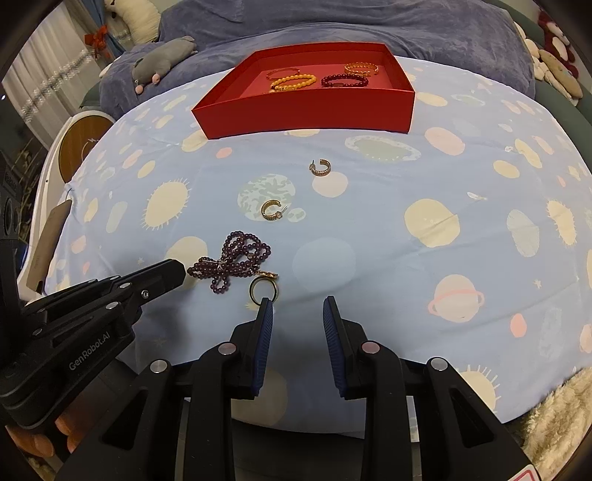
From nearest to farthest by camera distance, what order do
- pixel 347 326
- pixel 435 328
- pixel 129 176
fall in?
1. pixel 347 326
2. pixel 435 328
3. pixel 129 176

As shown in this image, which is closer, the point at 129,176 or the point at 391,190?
the point at 391,190

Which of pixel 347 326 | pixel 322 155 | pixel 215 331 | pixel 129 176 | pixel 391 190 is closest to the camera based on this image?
pixel 347 326

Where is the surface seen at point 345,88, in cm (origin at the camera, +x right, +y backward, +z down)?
(4.3, -16.8, -14.5)

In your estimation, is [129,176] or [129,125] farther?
[129,125]

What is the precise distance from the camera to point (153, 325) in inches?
6.02

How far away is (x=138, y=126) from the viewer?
0.369 m

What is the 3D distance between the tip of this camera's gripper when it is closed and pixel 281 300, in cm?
2.0

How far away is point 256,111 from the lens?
20.7 cm

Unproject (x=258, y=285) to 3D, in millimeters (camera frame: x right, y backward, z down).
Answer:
(-27, -154, 24)

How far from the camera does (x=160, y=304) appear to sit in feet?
0.526

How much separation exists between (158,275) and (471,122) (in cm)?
36.6

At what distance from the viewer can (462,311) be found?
11.7 cm

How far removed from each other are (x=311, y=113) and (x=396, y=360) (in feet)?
0.724

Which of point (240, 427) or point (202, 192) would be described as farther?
point (202, 192)

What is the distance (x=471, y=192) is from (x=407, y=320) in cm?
13.0

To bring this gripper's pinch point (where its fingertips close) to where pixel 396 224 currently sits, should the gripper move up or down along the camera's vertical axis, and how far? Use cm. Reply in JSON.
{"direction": "up", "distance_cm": 5.4}

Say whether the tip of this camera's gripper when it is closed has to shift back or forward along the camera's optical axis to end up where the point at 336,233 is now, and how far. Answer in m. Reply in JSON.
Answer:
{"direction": "forward", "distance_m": 0.032}

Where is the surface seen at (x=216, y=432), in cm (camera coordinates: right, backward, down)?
(-2.1, -4.2, 4.7)

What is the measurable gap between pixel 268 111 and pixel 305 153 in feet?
0.211

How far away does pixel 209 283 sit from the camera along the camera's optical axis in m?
0.162

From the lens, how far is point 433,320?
0.120 meters

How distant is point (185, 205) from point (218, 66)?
89.8 centimetres

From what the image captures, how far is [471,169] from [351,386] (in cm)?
21.8

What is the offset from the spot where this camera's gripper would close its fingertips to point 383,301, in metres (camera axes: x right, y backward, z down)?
(0.052, -0.003, -0.004)

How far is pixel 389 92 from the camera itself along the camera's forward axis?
0.523 feet

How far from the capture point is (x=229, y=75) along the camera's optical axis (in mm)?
257
